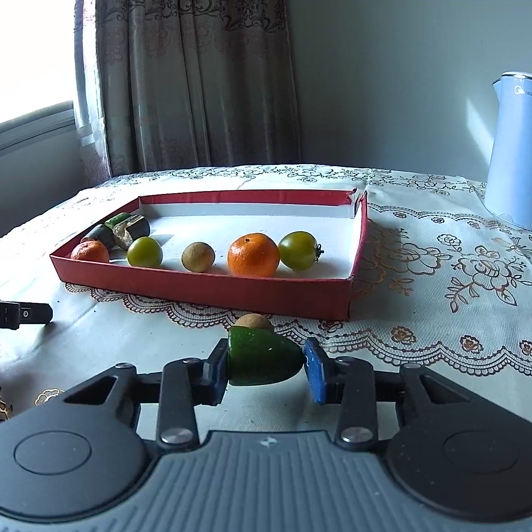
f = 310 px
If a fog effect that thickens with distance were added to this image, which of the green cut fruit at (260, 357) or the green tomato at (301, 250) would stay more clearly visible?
the green cut fruit
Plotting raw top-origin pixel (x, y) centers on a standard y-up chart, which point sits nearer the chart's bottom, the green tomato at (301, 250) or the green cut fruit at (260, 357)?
the green tomato
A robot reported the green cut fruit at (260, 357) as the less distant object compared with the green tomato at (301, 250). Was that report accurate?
yes
